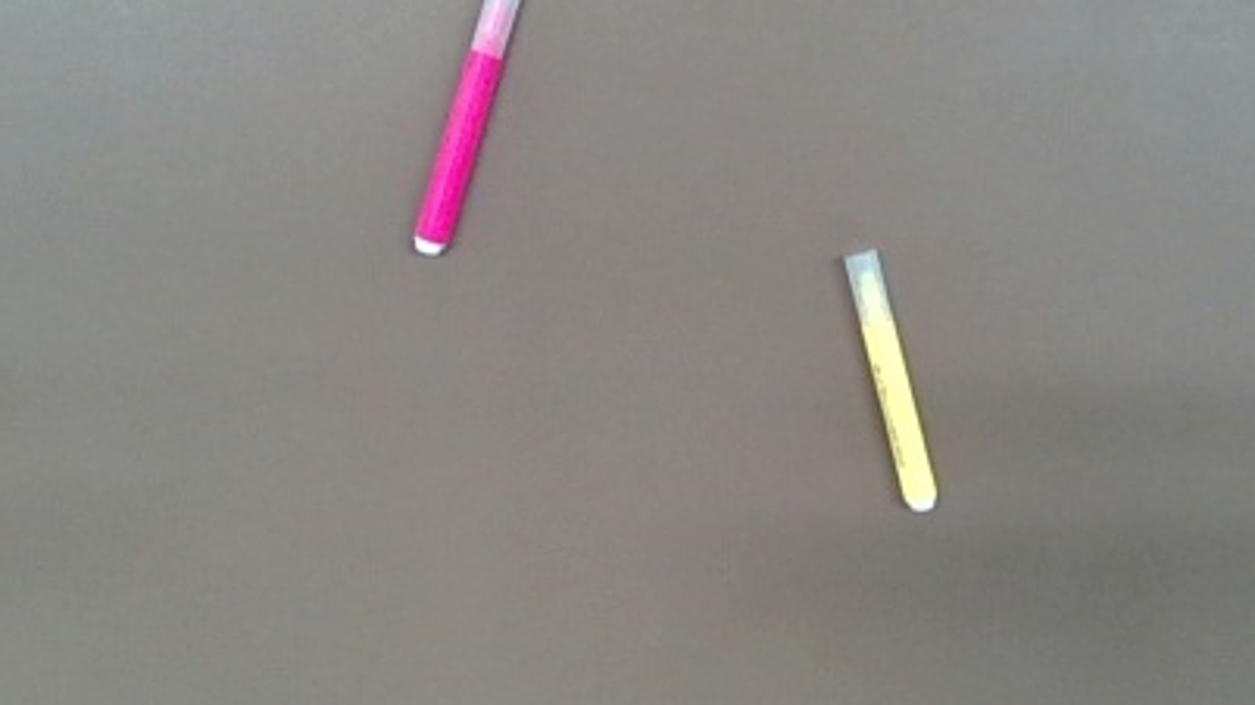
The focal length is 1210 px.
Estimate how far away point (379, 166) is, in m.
0.58
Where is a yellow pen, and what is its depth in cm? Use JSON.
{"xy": [891, 379], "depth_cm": 59.2}
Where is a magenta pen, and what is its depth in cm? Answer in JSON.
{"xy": [466, 120], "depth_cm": 57.0}
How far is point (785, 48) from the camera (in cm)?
57.1
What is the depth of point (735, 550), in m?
0.61
